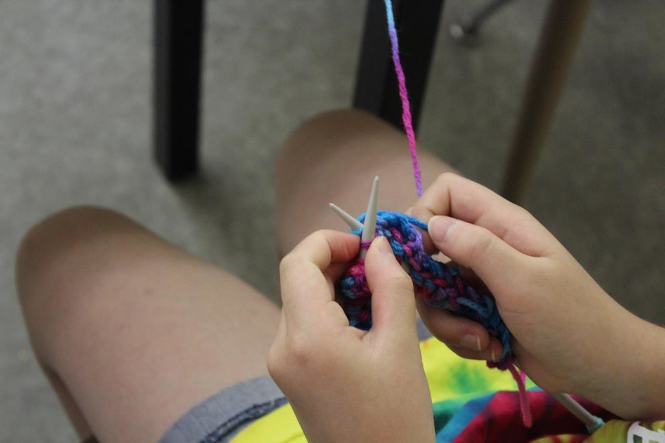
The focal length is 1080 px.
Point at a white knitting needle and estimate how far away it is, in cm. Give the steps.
Pixel: (370, 217)
Edges: (363, 257), (377, 175)
Size in the image = sqrt((377 - 363)**2 + (257 - 175)**2) = 83 px
Real size ~ 4.8 cm
Depth = focal length * real size / size in the image = 1080 * 4.8 / 83 = 62.5 cm
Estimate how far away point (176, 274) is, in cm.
81.8
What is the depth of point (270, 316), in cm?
80.7
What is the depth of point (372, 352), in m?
0.560
